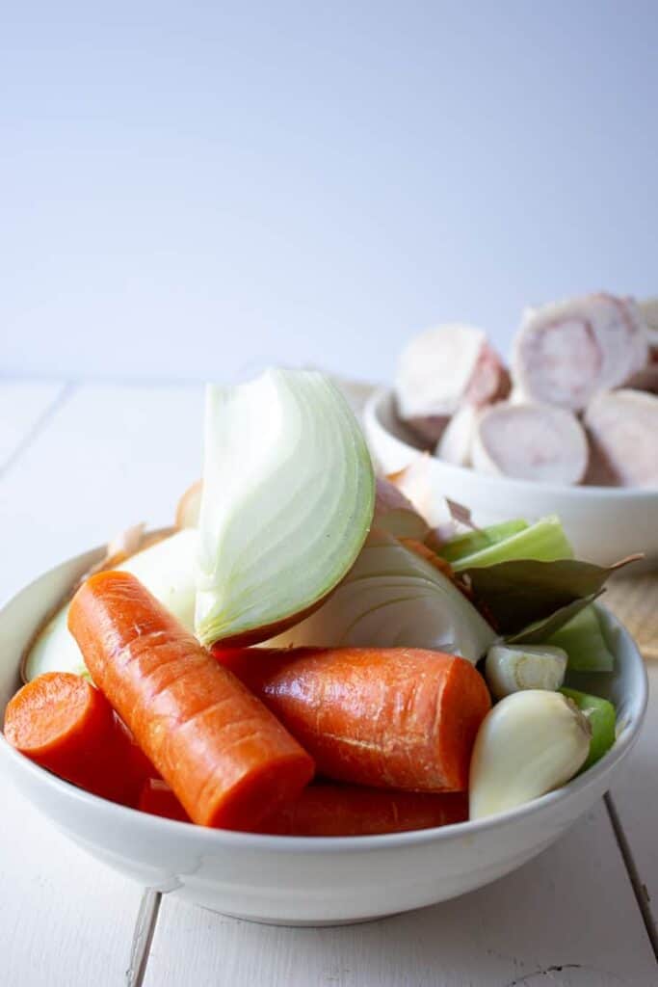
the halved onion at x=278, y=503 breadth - 0.044 m
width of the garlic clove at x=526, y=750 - 0.024 m
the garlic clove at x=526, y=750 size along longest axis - 0.037 m
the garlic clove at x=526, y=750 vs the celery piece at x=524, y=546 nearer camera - the garlic clove
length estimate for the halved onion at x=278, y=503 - 0.071 m
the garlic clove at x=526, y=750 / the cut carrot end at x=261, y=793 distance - 0.063 m
